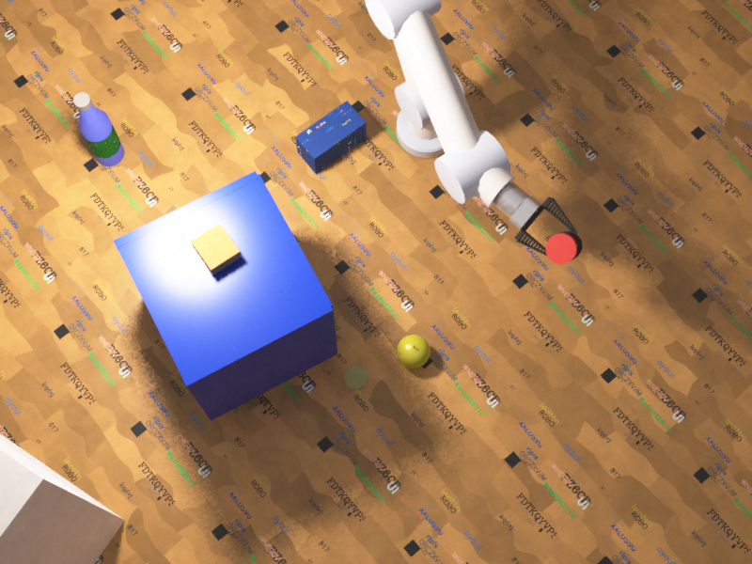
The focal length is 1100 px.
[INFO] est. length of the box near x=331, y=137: 0.14 metres
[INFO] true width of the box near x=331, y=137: 0.08 metres
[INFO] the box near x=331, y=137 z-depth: 2.18 metres
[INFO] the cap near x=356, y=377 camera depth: 2.09 metres
